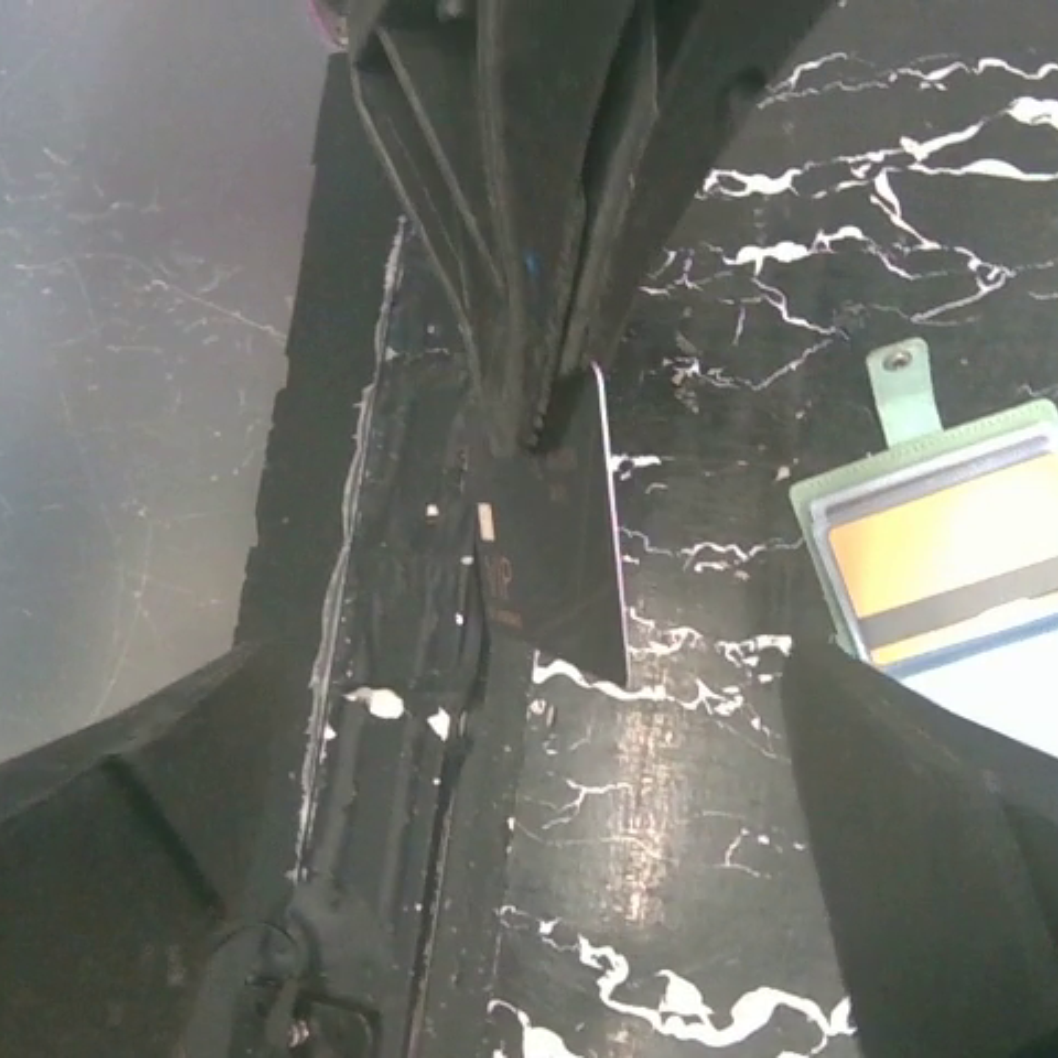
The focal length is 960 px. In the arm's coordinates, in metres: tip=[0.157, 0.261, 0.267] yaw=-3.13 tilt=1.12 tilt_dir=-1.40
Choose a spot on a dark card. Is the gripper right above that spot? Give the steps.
Dark card: at (541, 490)
Where the gripper would land: (712, 713)
Offset right in the picture ~ -0.003 m
Offset up in the picture ~ 0.035 m
Picture right, in the arm's axes = (cos(yaw), sin(yaw)) = (cos(-3.13), sin(-3.13)) = (-1.000, -0.012)
Picture up, in the arm's axes = (-sin(yaw), cos(yaw)) = (0.012, -1.000)
Move = offset right * picture right + offset up * picture up = -0.003 * (-1.000, -0.012) + 0.035 * (0.012, -1.000) = (0.003, -0.035) m
Goal = tip + move = (0.157, 0.261) + (0.003, -0.035) = (0.160, 0.226) m
Length of the move = sqrt(0.003**2 + (-0.035)**2) = 0.035 m
Lined up (within 0.02 m)? 0.035 >= 0.02, so no
